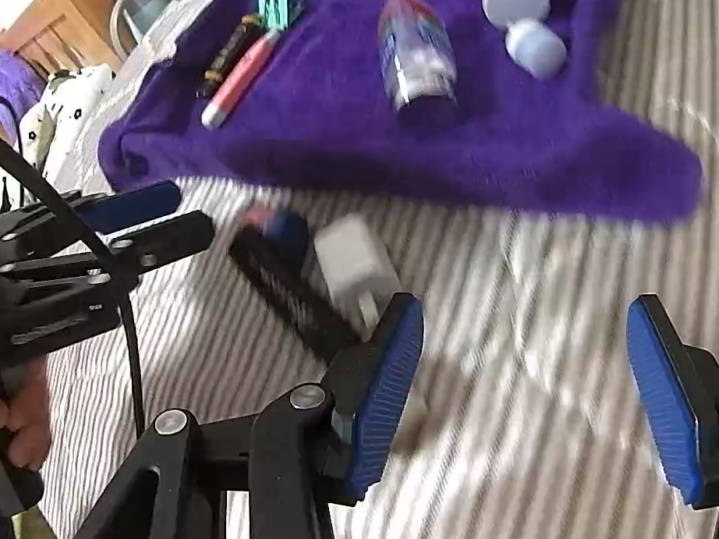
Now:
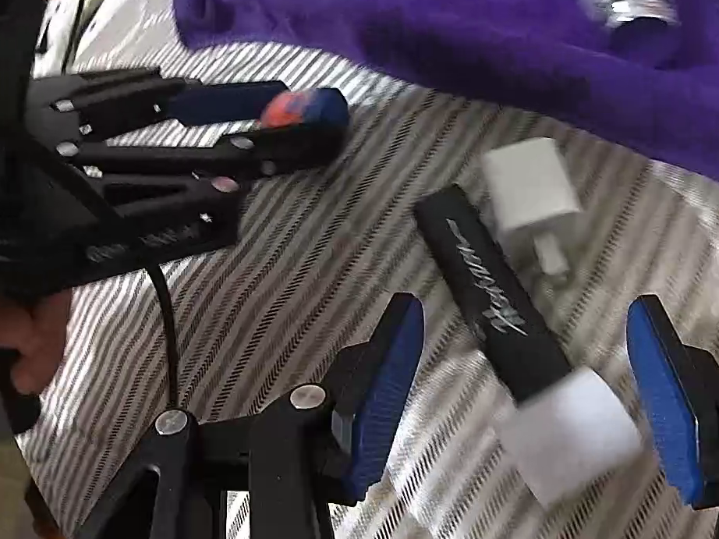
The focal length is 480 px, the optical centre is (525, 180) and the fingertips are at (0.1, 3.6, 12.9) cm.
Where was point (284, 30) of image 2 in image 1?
[184, 167]
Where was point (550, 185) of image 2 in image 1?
[359, 252]
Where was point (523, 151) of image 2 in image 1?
[338, 230]
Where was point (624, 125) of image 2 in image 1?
[418, 188]
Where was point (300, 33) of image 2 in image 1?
[195, 167]
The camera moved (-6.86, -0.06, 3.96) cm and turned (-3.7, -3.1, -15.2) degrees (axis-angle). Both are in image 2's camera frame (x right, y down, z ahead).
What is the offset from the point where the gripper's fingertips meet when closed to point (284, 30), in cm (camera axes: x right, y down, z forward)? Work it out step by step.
In image 1: (184, 167)
Lens distortion: too large to triangulate
Depth by eye ≈ 22.7 cm
Right of the camera ≈ -13.1 cm
Down from the camera ≈ -8.2 cm
From the fingertips = (right, down, depth) - fingertips = (-13.1, -8.2, 22.7) - (0.1, 3.6, 12.9) = (-13.2, -11.8, 9.8) cm
Would the fingertips close on that exact spot? no
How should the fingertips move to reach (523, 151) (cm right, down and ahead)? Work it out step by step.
In image 1: (338, 230)
Lens distortion: too large to triangulate
Depth by eye ≈ 15.2 cm
Right of the camera = (x - centre x) × depth / focal length = (523 - 525) × 15.2 / 480 = -0.1 cm
Down from the camera = (y - centre y) × depth / focal length = (151 - 180) × 15.2 / 480 = -0.9 cm
From the fingertips = (right, down, depth) - fingertips = (-0.1, -0.9, 15.2) - (0.1, 3.6, 12.9) = (-0.2, -4.5, 2.3) cm
Would the fingertips close on that exact spot? no
